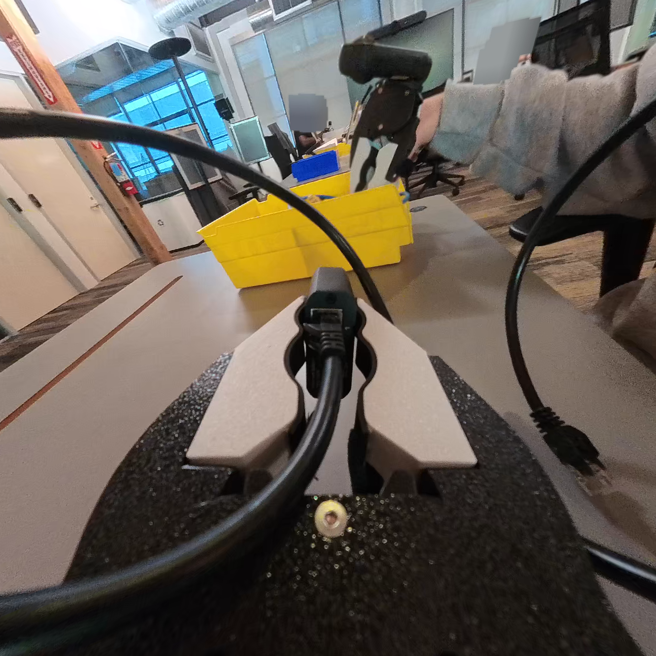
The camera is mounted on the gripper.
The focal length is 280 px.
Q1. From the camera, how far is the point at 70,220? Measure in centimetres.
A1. 371.4 cm

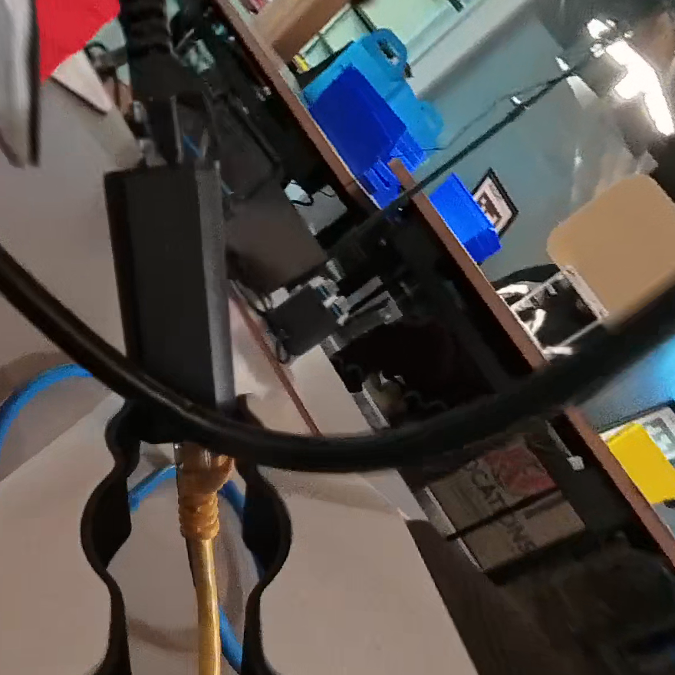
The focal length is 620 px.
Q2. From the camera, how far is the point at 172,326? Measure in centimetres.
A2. 11.3 cm

